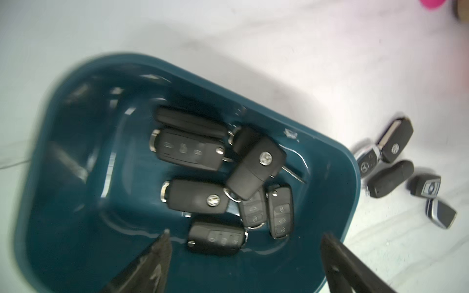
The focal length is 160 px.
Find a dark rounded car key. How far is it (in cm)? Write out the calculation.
Location: (215, 238)
Endpoints: (188, 233), (244, 243)
Span in the image = √((244 − 188)² + (243 − 233)²) = 57 px
True span ≈ 6.3 cm
Depth = focal length × true span ÷ span in the image = 160 × 6.3 ÷ 57 = 17.7 cm
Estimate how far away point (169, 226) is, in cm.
17.6
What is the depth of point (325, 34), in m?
0.191
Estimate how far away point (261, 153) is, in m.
0.156
